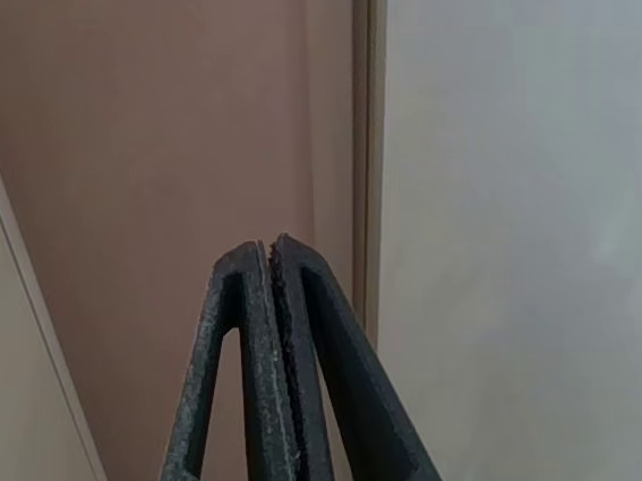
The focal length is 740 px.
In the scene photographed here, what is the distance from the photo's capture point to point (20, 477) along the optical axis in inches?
19.89

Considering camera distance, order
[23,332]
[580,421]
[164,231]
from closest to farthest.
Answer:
1. [23,332]
2. [164,231]
3. [580,421]

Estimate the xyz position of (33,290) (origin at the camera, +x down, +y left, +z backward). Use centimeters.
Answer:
(4.0, 23.5, -57.3)

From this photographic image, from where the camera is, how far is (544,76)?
60.3 cm

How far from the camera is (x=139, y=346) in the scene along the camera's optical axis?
767 mm

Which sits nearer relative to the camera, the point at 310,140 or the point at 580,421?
the point at 310,140

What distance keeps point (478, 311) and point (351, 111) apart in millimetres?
233

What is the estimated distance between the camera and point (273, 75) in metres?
0.60

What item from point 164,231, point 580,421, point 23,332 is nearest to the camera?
point 23,332

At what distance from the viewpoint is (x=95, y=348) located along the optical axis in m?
0.76

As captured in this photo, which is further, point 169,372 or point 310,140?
point 169,372

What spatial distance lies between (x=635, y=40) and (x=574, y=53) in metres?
0.04

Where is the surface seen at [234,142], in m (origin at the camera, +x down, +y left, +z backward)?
(-0.083, 0.075, -0.630)

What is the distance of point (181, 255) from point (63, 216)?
11.7cm

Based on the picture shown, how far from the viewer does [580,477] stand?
88.5 centimetres

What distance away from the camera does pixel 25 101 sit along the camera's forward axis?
1.932 feet

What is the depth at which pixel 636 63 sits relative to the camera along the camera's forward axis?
603mm

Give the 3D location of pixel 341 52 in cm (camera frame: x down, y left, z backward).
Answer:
(-14.7, -1.3, -60.5)

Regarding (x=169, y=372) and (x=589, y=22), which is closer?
(x=589, y=22)

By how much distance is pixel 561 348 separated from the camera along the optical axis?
2.500 feet

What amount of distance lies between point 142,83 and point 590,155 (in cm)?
36.9

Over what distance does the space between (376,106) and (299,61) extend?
0.07 meters

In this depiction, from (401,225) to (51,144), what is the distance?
0.31 metres
